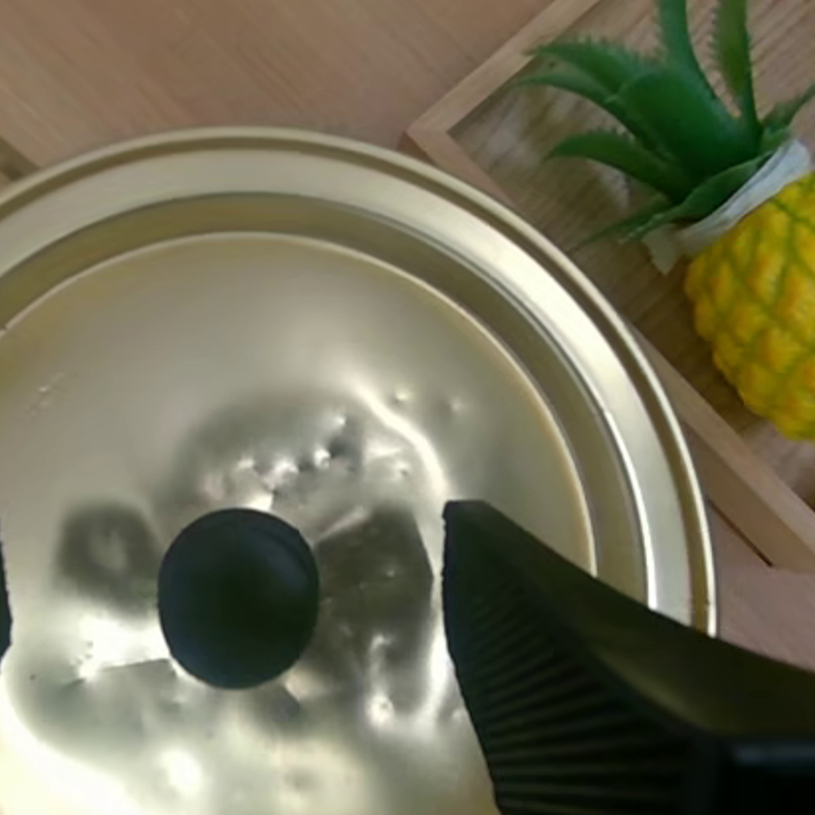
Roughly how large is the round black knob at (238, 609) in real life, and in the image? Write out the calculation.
Physical size ≈ 2.8 cm
Edge pixels: (238, 510), (238, 687)
Size in pixels = 687 - 510 = 177 px
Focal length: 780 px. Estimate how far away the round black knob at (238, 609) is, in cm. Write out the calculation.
Depth = focal length · physical size / size in pixels = 780 · 2.8 / 177 = 12.3 cm
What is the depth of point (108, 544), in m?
0.14
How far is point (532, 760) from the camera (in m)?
0.09
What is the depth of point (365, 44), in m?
0.23
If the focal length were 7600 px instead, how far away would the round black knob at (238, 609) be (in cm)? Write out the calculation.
Depth = focal length · physical size / size in pixels = 7600 · 2.8 / 177 = 120.2 cm
